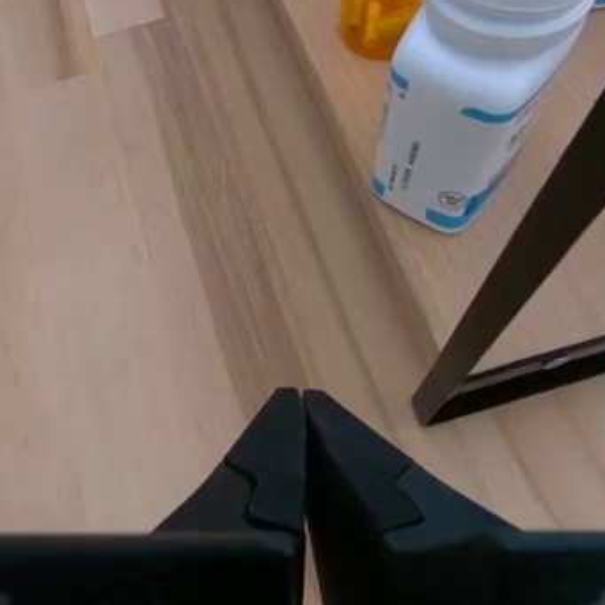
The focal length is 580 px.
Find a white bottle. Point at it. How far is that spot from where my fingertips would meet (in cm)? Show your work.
Where the fingertips would meet: pixel (308, 412), depth ≈ 10.9 cm
White bottle: pixel (490, 36), depth ≈ 13.1 cm
Ahead = object depth - fingertip depth = 13.1 - 10.9 = 2.2 cm
Right of the fingertips ≈ 4.4 cm
Down from the fingertips ≈ -8.2 cm
Straight-line distance = √(ahead² + right² + down²) = √(2.2² + 4.4² + (-8.2)²) = 9.6 cm
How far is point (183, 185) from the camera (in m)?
0.268
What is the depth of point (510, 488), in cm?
20.0
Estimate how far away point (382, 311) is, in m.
0.233
